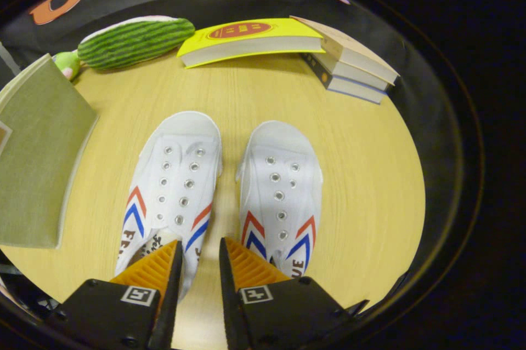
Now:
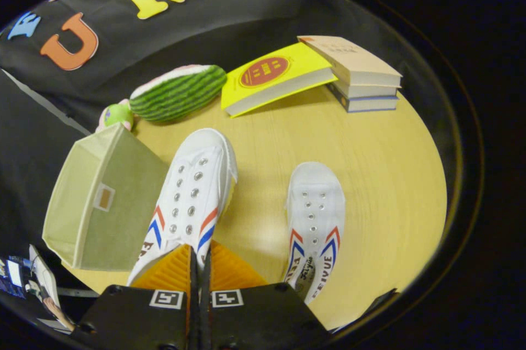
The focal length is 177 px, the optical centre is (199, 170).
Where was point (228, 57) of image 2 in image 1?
[205, 19]
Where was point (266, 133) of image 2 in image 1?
[222, 87]
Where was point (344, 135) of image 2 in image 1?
[321, 108]
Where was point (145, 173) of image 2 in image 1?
[59, 117]
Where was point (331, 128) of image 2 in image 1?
[305, 98]
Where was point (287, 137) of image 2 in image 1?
[248, 95]
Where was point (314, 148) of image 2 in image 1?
[281, 113]
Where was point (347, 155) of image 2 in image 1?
[323, 130]
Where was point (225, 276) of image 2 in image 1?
on the gripper
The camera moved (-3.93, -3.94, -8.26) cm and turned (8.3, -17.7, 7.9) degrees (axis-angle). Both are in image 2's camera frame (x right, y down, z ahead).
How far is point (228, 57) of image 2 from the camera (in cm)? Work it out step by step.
In image 1: (205, 19)
Lens distortion: too large to triangulate
Depth ≈ 51.5 cm
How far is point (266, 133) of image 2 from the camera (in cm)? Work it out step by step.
In image 1: (222, 87)
Lens distortion: too large to triangulate
Depth ≈ 33.8 cm
